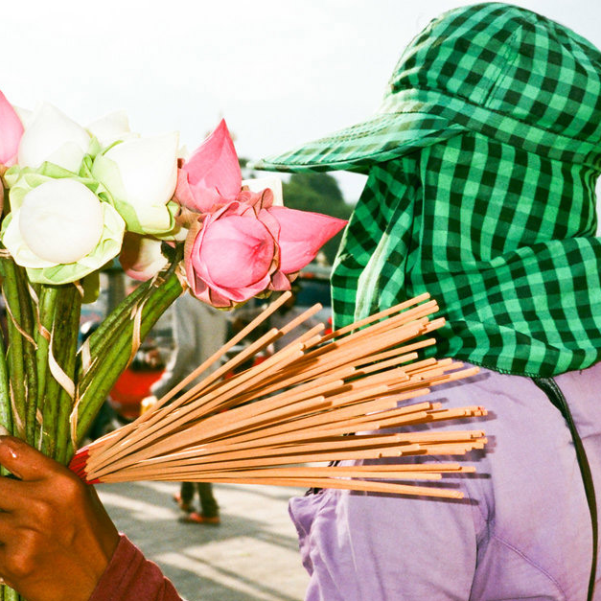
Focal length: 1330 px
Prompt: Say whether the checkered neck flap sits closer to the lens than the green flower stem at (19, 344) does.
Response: no

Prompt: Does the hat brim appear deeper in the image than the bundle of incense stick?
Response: yes

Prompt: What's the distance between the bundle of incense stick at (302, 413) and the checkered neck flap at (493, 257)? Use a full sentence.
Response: The vector from the bundle of incense stick at (302, 413) to the checkered neck flap at (493, 257) has a length of 228mm.

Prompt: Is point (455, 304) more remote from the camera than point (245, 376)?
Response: yes

